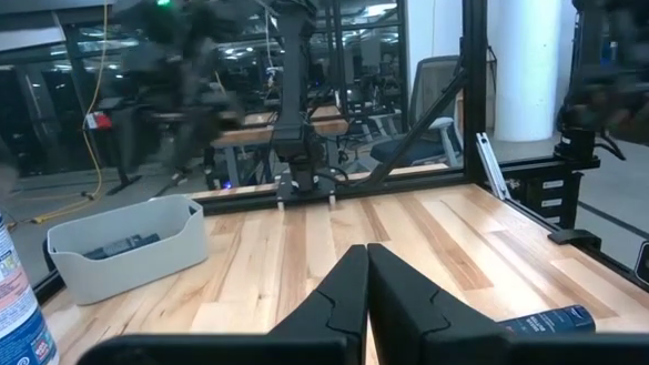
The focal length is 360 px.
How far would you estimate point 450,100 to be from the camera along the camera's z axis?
0.727m

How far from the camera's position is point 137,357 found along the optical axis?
0.035m

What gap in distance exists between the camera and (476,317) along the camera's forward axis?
0.203 ft

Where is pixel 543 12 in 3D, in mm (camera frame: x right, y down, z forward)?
(2171, -1684, 3506)

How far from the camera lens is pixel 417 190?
0.769m

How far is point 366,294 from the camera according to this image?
7.5 cm

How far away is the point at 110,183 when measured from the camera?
13.966 ft

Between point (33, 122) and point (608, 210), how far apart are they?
5.820 m

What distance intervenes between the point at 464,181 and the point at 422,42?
3399 millimetres

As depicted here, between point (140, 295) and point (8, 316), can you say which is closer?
point (8, 316)

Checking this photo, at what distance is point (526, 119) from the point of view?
150.49 inches

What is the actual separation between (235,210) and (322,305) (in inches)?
28.47

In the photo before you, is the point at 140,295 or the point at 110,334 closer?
the point at 110,334

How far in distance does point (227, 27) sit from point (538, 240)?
535 millimetres

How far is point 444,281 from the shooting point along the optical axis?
43.2cm

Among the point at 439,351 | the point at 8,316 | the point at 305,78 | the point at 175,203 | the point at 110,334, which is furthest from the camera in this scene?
the point at 305,78

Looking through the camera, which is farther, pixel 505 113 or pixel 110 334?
pixel 505 113

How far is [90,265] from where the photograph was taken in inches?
18.03

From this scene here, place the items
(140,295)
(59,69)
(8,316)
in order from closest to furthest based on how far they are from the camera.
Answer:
1. (8,316)
2. (140,295)
3. (59,69)

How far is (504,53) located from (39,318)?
4.296 meters

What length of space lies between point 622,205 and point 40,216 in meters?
5.138

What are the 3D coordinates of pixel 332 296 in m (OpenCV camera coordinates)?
(0.002, 0.023, 0.071)

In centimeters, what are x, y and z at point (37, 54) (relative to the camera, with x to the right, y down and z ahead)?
(-325.7, -144.6, 418.9)
